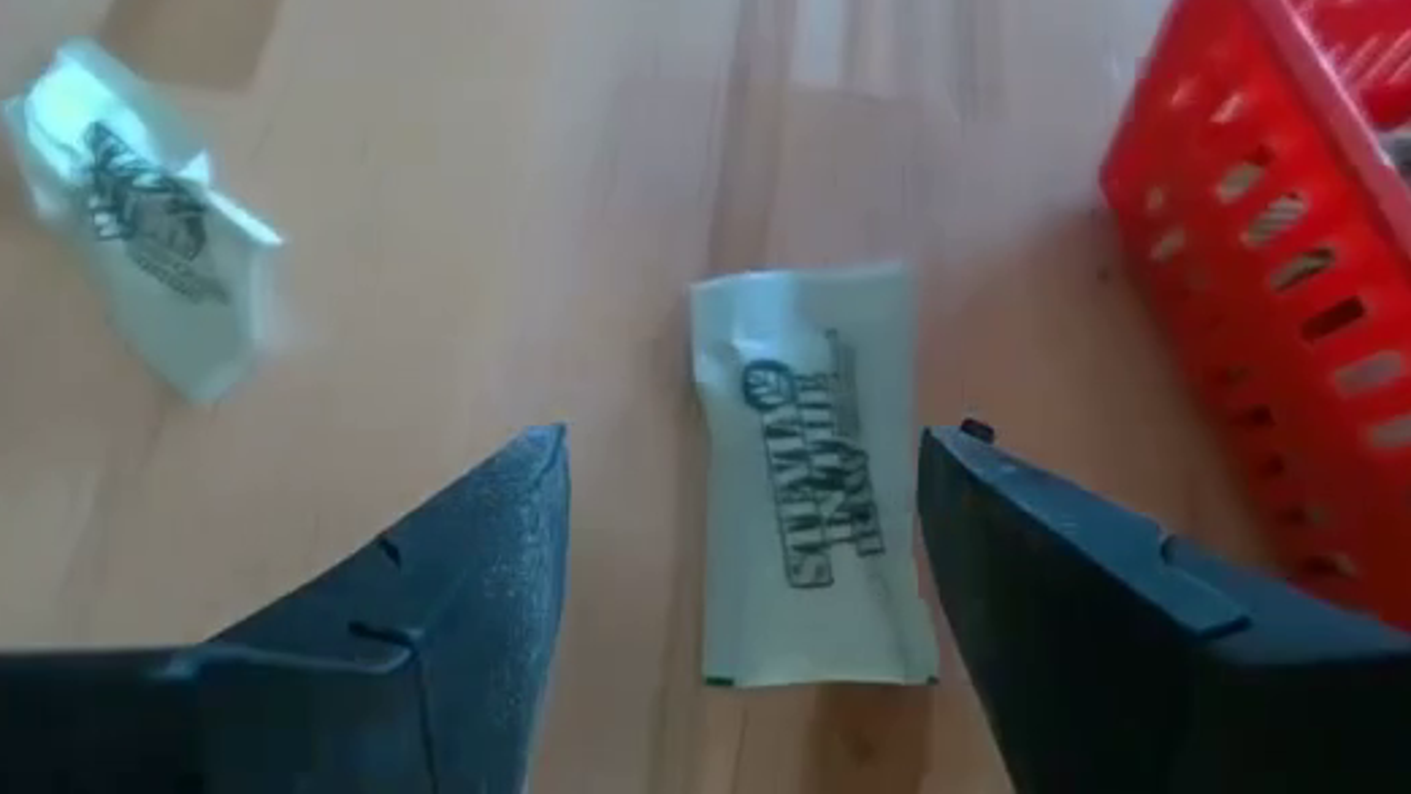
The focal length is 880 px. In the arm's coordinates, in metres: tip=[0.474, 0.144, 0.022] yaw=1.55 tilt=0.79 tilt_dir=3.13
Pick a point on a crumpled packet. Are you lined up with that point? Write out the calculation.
Crumpled packet: pixel (147, 218)
Spot straight below the gripper: (738, 505)
Gap right in the image ≈ -0.096 m
Gap up in the image ≈ 0.043 m
Image right, in the arm's axes = (cos(yaw), sin(yaw)) = (cos(1.55), sin(1.55)) = (0.021, 1.000)
Image up, in the arm's axes = (-sin(yaw), cos(yaw)) = (-1.000, 0.021)
Move = gap right × image right + gap up × image up = -0.096 × (0.021, 1.000) + 0.043 × (-1.000, 0.021) = (-0.045, -0.095) m
New position = tip + move = (0.474, 0.144) + (-0.045, -0.095) = (0.429, 0.049) m
Distance to move = √((-0.045)² + (-0.095)²) = 0.105 m
Lined up (within 0.02 m)? 0.105 ≥ 0.02, so no
